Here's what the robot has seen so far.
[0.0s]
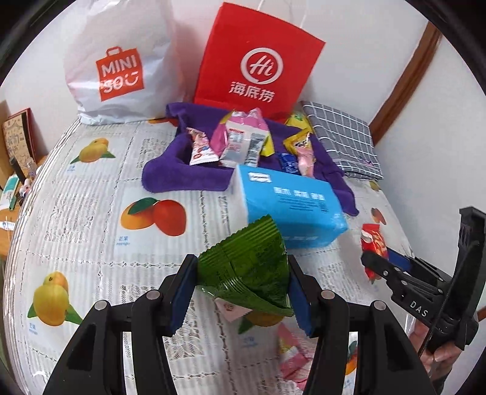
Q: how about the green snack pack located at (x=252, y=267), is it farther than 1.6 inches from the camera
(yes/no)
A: yes
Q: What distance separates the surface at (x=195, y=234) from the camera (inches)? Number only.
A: 8.5
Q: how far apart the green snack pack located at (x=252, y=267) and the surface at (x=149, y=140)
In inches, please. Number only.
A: 11.4
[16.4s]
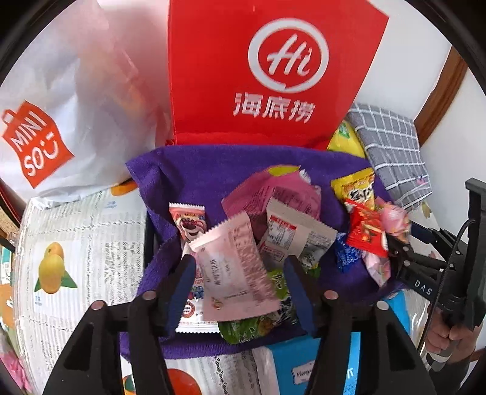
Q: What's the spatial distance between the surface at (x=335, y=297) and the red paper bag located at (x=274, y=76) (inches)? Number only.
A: 7.4
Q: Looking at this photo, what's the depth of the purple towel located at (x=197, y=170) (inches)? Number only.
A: 8.4
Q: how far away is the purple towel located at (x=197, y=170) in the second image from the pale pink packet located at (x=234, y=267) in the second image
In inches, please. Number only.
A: 5.2
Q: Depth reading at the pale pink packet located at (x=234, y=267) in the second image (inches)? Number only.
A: 4.9
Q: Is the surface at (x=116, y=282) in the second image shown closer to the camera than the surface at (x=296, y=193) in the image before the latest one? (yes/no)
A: yes
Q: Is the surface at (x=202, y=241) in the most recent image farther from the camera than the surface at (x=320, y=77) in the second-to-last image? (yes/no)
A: no
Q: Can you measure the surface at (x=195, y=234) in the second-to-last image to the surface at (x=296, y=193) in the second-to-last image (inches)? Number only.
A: 5.2
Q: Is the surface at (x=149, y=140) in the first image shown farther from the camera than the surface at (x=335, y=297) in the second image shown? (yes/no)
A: yes
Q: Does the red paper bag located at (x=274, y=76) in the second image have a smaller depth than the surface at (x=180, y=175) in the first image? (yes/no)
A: yes
